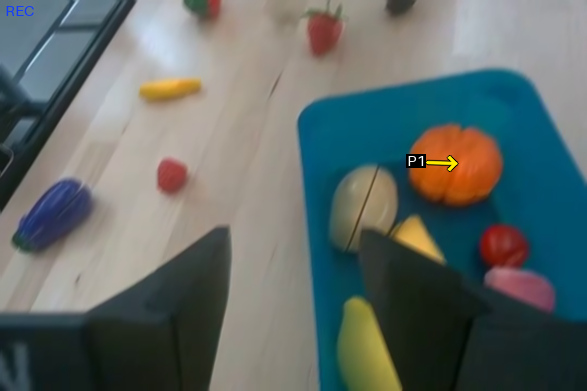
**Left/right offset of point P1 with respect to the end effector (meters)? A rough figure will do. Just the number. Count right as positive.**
+0.10

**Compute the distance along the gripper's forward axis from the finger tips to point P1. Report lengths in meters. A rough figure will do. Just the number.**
0.10

